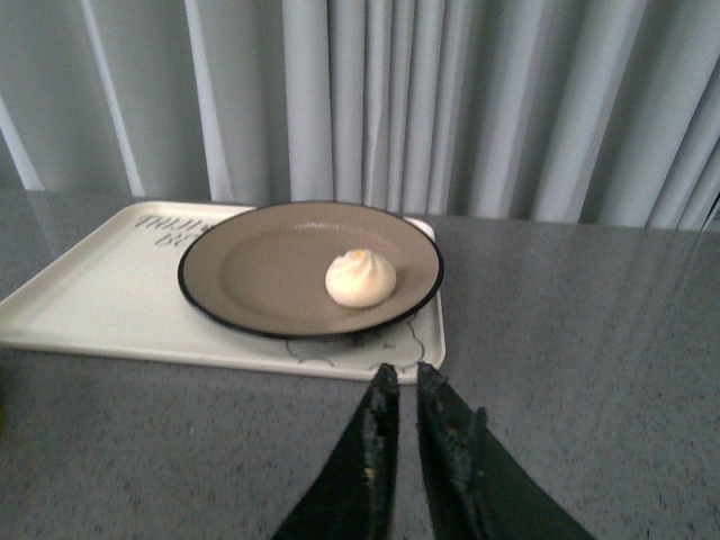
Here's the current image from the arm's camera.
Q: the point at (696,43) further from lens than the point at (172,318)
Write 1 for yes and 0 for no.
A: 1
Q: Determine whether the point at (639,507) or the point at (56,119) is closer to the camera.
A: The point at (639,507).
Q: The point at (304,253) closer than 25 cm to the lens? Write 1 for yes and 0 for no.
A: 0
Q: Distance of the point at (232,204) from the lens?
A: Roughly 60.7 cm from the viewpoint.
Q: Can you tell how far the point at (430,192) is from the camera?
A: It's 59.2 cm away.
